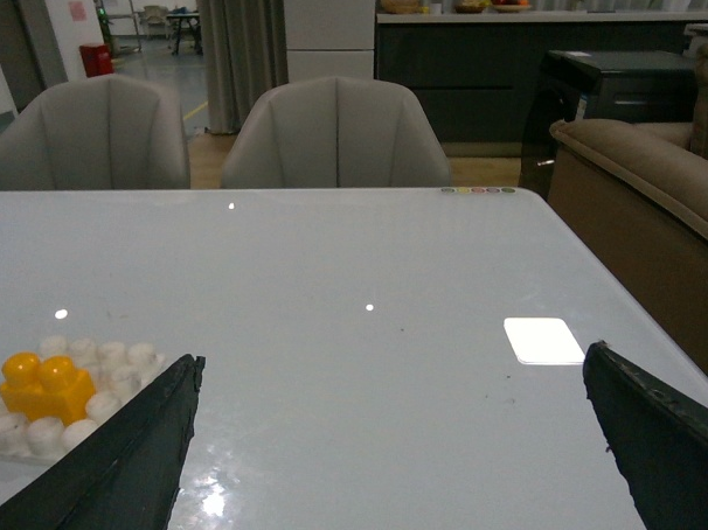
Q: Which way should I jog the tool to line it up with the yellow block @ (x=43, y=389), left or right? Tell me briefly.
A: That's left.
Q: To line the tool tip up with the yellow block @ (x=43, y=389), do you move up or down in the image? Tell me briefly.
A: Down, toward the yellow block @ (x=43, y=389).
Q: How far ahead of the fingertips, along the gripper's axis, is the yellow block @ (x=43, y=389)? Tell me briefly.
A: 19.5 cm more.
